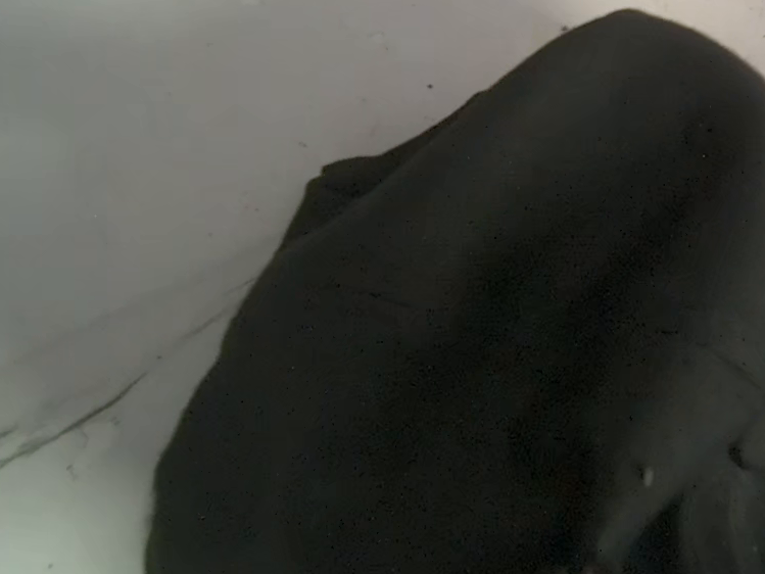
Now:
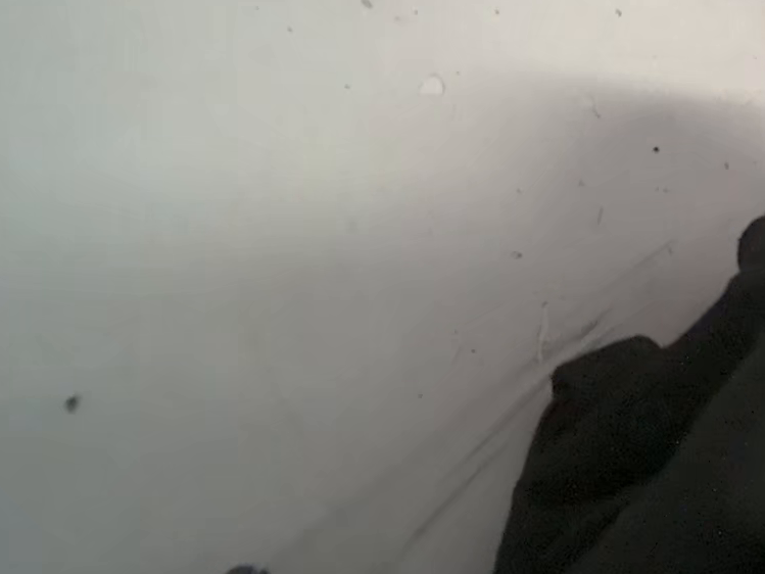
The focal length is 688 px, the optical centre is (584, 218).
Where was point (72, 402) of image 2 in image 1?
out of view
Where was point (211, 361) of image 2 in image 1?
[38, 177]
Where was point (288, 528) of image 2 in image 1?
[90, 310]
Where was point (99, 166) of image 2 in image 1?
out of view
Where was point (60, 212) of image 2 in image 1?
out of view
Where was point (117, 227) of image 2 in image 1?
out of view
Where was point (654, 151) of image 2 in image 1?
[427, 87]
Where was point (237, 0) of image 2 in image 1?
out of view
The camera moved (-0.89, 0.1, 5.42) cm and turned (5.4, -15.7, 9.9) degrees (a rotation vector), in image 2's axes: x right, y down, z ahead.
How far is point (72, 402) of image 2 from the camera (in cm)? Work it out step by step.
Match in image 1: out of view, so can't triangulate
Estimated depth ≈ 9.6 cm
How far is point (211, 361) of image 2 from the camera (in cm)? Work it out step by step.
Match in image 1: (38, 177)
Lens distortion: small, but non-square pixels can throw off triangulation
Estimated depth ≈ 10.5 cm
